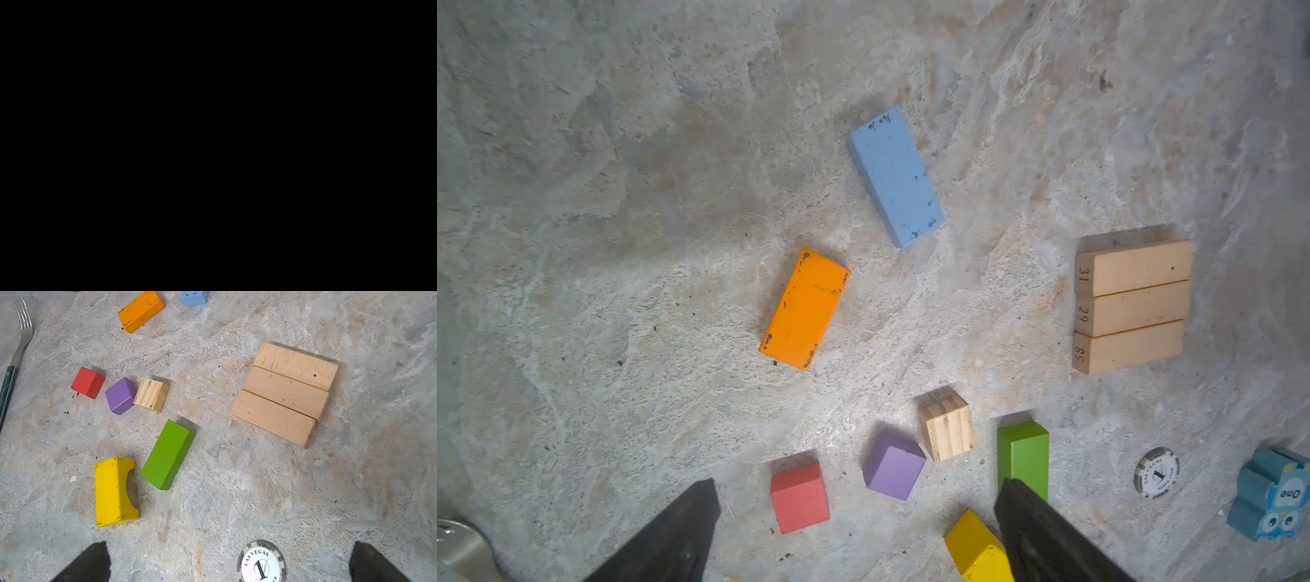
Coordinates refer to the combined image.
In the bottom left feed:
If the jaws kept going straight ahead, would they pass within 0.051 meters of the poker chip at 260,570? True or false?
false

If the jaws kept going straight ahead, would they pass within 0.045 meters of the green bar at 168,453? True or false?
false

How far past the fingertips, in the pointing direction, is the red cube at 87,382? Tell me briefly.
Close to 0.248 meters.

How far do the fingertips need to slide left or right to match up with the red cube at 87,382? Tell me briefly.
Approximately 0.170 meters left.

